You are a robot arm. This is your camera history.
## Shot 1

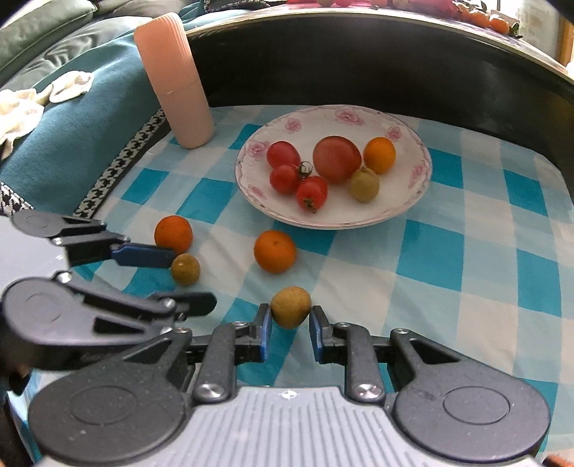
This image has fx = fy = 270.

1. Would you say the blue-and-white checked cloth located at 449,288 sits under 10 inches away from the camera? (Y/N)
Y
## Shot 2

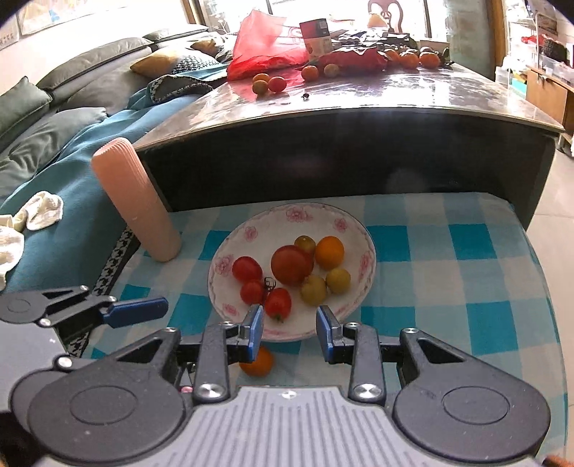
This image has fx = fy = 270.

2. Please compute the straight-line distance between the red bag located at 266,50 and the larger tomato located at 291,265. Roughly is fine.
roughly 24 inches
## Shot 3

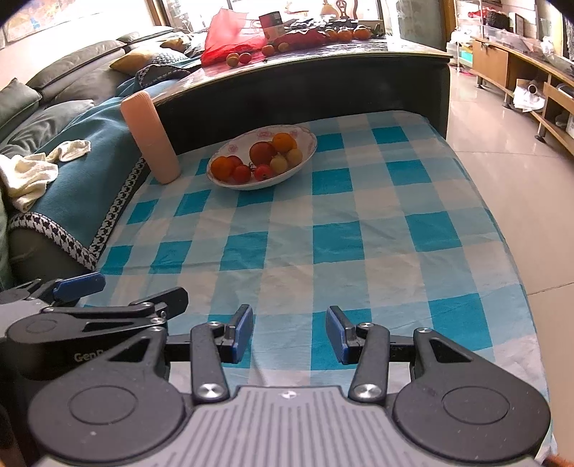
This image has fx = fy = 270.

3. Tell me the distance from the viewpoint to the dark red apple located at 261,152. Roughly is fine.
roughly 15 inches
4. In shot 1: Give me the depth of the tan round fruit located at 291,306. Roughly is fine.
roughly 5 inches
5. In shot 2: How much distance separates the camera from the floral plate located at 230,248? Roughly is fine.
roughly 12 inches
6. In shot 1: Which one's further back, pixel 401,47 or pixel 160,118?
pixel 160,118
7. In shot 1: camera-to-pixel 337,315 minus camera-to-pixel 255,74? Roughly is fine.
roughly -5 inches
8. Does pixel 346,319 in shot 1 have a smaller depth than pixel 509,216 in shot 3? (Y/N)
Y
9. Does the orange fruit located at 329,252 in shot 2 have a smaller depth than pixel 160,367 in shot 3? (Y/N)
N
